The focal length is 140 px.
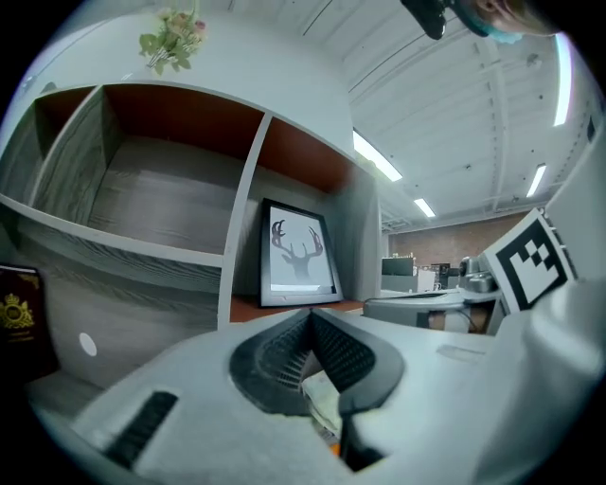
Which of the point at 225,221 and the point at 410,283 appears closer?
the point at 225,221

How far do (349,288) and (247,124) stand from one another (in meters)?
0.365

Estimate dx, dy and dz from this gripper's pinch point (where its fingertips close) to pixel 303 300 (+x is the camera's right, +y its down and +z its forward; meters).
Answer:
(-0.013, 0.039, 0.099)

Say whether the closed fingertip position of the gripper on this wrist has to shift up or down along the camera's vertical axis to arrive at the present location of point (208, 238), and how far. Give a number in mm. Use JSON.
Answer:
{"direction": "up", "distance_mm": 57}

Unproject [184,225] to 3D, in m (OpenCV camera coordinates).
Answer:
(-0.210, -0.025, 0.200)

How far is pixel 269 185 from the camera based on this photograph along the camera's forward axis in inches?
11.50

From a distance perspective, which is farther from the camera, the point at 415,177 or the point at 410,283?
the point at 415,177

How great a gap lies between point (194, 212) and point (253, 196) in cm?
11.5

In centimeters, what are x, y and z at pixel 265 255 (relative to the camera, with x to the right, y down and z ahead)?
(-6.4, 2.3, 21.5)

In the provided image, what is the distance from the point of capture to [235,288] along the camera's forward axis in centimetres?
23.5

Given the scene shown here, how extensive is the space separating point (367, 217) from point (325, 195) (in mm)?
135

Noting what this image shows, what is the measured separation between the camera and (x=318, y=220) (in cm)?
32.7

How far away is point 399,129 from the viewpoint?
1.425 m

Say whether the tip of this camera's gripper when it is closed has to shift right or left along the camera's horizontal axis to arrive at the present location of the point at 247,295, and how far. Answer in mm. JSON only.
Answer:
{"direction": "left", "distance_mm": 116}

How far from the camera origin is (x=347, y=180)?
0.307 m

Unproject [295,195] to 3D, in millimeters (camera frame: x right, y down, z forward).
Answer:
(-26, -105, 325)

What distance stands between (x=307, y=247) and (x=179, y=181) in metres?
0.272

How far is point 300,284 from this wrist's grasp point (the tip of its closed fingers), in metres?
0.115

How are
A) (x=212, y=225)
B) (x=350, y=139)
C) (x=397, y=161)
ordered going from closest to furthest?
(x=212, y=225)
(x=350, y=139)
(x=397, y=161)

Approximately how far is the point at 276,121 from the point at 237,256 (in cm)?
23.3

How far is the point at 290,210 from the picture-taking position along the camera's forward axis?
0.293 metres

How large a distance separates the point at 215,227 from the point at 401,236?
5.553m

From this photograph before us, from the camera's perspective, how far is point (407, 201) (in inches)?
120.55

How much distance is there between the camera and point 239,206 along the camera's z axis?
0.444 feet

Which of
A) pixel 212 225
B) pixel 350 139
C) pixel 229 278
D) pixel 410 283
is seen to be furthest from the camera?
pixel 410 283

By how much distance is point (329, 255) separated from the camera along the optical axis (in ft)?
0.958

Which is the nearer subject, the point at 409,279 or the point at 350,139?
the point at 350,139
